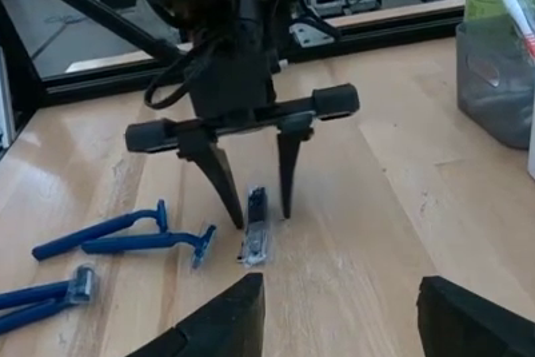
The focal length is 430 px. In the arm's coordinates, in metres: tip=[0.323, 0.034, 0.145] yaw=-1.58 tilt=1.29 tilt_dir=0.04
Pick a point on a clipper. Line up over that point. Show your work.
Clipper: at (255, 227)
Going straight down, the gripper lands: below the picture
Offset right in the picture: about -0.068 m
Offset up in the picture: about 0.204 m
Picture right, in the arm's axes = (cos(yaw), sin(yaw)) = (cos(-1.58), sin(-1.58)) = (-0.009, -1.000)
Picture up, in the arm's axes = (-sin(yaw), cos(yaw)) = (1.000, -0.009)
Move = offset right * picture right + offset up * picture up = -0.068 * (-0.009, -1.000) + 0.204 * (1.000, -0.009) = (0.205, 0.066) m
Goal = tip + move = (0.323, 0.034) + (0.205, 0.066) = (0.528, 0.100) m
Distance to move = sqrt(0.205^2 + 0.066^2) = 0.215 m
Lined up before moving (within 0.02 m)? 0.215 >= 0.02, so no
